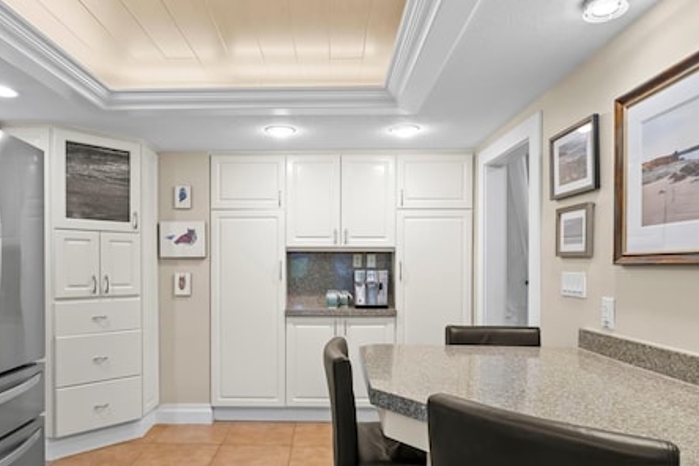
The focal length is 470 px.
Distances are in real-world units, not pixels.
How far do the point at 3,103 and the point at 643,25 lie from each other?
3152 millimetres

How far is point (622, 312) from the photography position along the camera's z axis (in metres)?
1.90

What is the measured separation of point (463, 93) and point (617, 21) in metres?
0.82

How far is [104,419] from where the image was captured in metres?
3.07

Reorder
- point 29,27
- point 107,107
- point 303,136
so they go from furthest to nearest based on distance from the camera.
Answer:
point 303,136 → point 107,107 → point 29,27

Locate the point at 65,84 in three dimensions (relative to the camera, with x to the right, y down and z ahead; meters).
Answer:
(-1.49, -0.77, 2.43)

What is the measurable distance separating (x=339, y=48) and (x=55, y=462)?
313cm

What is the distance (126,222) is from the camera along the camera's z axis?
3323 mm

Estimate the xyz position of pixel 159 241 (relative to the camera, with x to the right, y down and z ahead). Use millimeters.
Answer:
(-1521, 73, 3656)

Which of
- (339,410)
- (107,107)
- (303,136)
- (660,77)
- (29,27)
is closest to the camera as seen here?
(339,410)

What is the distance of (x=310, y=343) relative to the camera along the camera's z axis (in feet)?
12.0

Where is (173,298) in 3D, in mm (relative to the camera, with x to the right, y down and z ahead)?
(-1426, 532, 3675)

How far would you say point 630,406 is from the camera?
1.15 m

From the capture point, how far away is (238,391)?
3639 millimetres

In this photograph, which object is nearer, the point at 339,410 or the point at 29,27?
the point at 339,410

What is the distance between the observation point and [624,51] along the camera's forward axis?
1.96 meters

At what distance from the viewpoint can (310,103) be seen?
283 cm

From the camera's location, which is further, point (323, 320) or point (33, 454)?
point (323, 320)

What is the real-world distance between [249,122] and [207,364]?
194 cm

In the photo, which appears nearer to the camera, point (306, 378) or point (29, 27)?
point (29, 27)

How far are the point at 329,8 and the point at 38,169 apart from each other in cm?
148

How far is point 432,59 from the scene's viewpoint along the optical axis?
7.22 feet

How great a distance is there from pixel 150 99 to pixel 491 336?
2.31m
